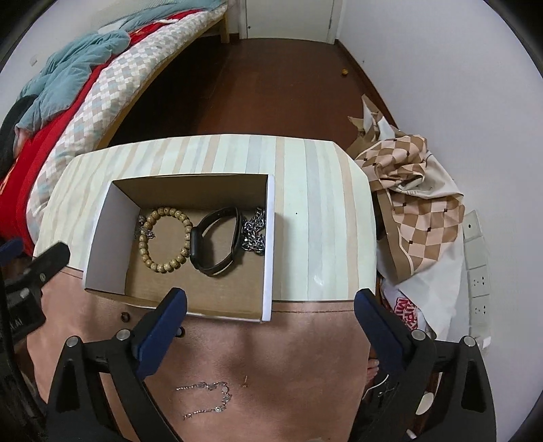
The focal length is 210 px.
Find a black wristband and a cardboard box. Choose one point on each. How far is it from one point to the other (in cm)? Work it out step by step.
Black wristband: at (197, 234), depth ≈ 19.4 cm
Cardboard box: at (115, 273), depth ≈ 18.6 cm
Offset in the image plane ≈ 11.3 cm
Depth offset = 19.4 − 18.6 = 0.8 cm
Straight-line distance = √(offset in the image plane² + depth offset²) = √(11.3² + 0.8²) = 11.3 cm
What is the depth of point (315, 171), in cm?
25.3
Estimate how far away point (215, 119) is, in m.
0.903
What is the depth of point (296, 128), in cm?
88.9
